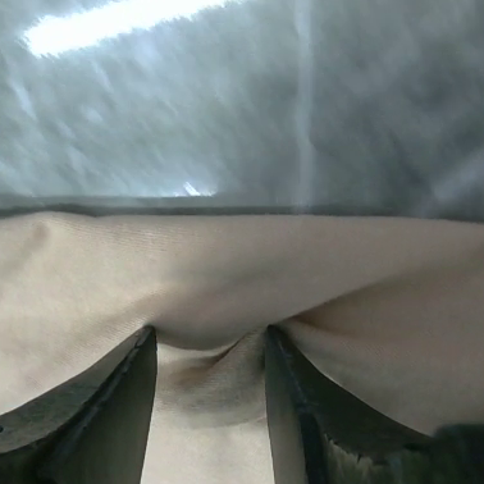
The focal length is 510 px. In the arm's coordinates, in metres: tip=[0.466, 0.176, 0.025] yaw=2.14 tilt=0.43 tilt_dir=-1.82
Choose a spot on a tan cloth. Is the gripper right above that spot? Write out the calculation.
Tan cloth: at (448, 323)
Where the gripper would land: (208, 339)
Gap right in the image ≈ 0.064 m
Gap up in the image ≈ 0.015 m
Image right, in the arm's axes = (cos(yaw), sin(yaw)) = (cos(2.14), sin(2.14)) = (-0.539, 0.842)
Image up, in the arm's axes = (-sin(yaw), cos(yaw)) = (-0.842, -0.539)
Move = gap right × image right + gap up × image up = 0.064 × (-0.539, 0.842) + 0.015 × (-0.842, -0.539) = (-0.047, 0.046) m
New position = tip + move = (0.466, 0.176) + (-0.047, 0.046) = (0.419, 0.222) m
Length of the move = √((-0.047)² + 0.046²) = 0.066 m
Lined up (within 0.02 m)? 0.066 ≥ 0.02, so no
